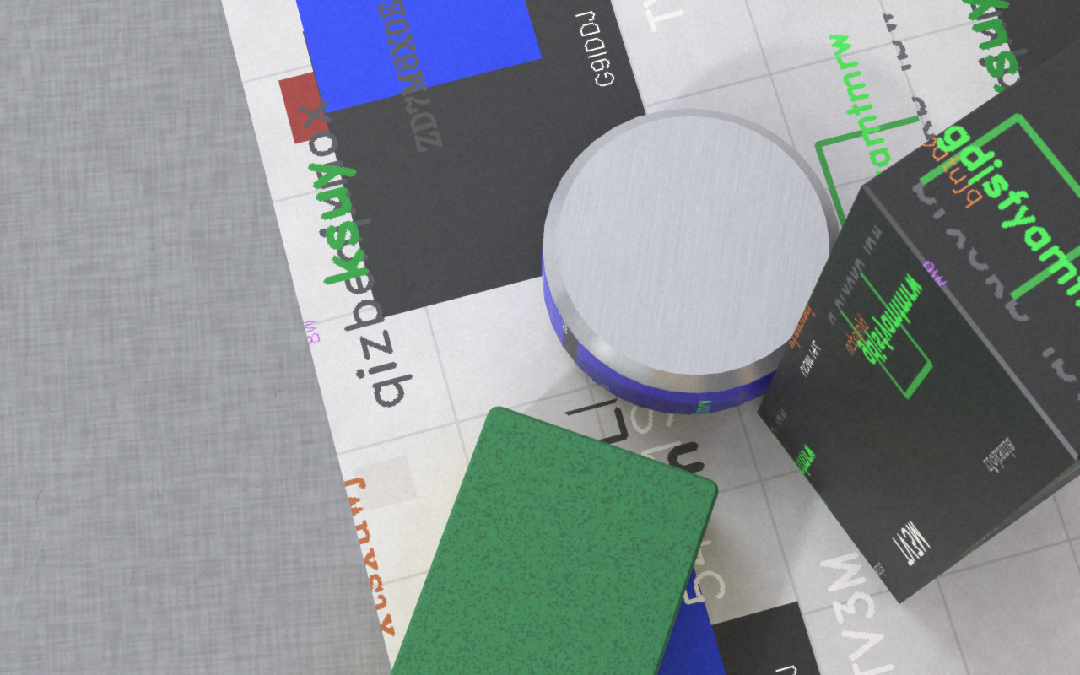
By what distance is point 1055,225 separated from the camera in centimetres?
40.1

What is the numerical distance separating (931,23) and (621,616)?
8.56 inches

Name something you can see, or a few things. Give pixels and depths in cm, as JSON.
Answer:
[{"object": "can", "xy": [684, 258], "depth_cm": 56.7}]

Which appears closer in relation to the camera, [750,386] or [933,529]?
[933,529]

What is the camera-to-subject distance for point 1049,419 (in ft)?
1.280

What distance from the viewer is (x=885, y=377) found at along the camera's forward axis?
0.463m

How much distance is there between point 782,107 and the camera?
617 millimetres

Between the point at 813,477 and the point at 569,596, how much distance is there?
8.5 centimetres

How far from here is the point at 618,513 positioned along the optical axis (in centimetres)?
54.5

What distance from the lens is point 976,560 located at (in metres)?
0.580

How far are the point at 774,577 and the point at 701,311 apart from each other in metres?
0.081

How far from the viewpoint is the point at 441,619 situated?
0.537 m

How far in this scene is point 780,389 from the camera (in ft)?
1.811

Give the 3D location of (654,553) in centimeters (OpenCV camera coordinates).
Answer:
(3.1, 5.8, 54.2)

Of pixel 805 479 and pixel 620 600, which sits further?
pixel 805 479

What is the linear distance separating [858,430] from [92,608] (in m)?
0.226

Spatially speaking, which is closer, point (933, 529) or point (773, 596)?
point (933, 529)

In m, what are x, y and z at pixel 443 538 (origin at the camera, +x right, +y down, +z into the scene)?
(-0.026, 0.054, 0.543)
